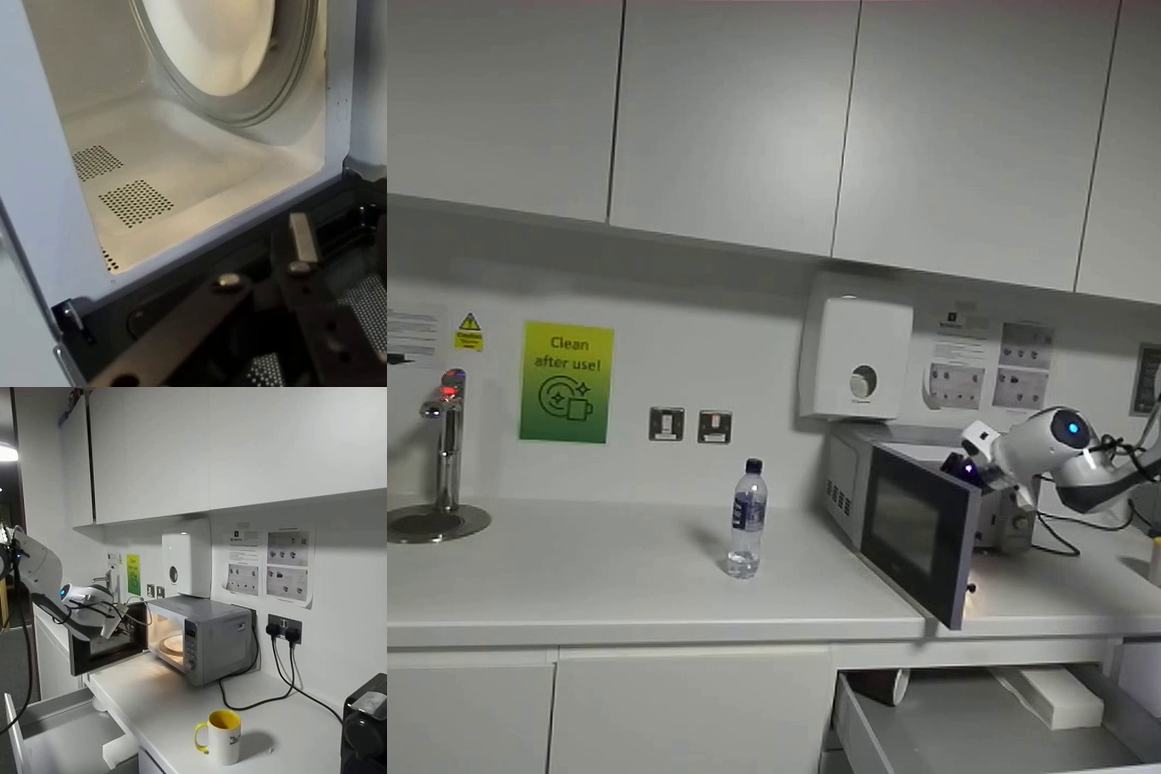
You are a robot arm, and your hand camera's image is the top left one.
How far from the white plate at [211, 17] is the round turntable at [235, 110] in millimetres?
From the round turntable at [235, 110] to the white plate at [211, 17] it is 77 mm.
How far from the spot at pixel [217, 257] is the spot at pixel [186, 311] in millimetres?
From the spot at pixel [186, 311] to the spot at pixel [217, 257] it is 184 mm.
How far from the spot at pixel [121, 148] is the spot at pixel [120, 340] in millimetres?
From the spot at pixel [120, 340] to the spot at pixel [121, 148] it is 244 mm.
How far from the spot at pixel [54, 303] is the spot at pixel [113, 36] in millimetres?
From the spot at pixel [113, 36] to the spot at pixel [54, 303] it is 322 mm.
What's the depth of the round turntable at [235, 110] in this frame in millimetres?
The range from the camera to the round turntable at [235, 110] is 403 mm.
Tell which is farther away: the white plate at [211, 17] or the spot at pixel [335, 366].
Measured from the camera, the farther of the white plate at [211, 17] and the spot at pixel [335, 366] is the white plate at [211, 17].
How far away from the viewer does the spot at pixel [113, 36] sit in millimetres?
Looking through the camera, the spot at pixel [113, 36] is about 501 mm away.
